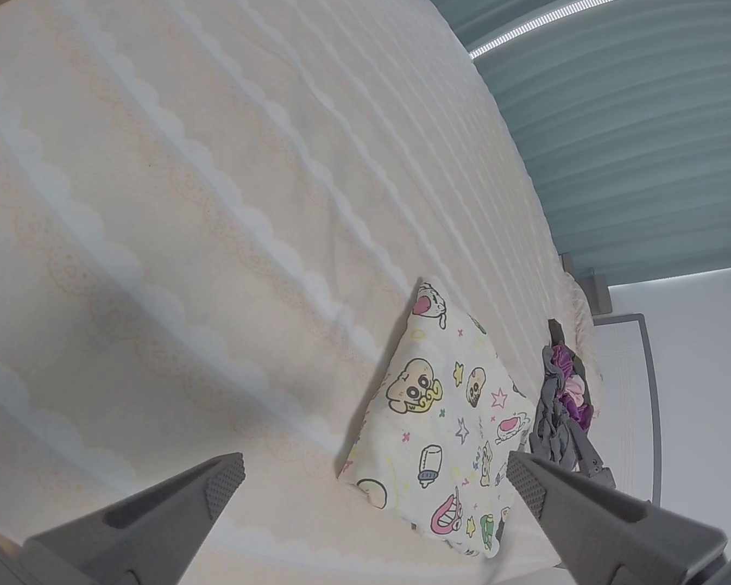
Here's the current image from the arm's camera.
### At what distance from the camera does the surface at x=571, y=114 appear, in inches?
42.9 in

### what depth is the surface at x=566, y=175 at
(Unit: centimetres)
133.7 cm

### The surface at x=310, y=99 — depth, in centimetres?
23.0 cm

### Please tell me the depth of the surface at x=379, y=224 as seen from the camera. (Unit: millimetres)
262 mm

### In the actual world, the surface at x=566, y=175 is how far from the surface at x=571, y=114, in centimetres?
35.7 cm

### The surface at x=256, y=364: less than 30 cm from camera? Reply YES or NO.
YES

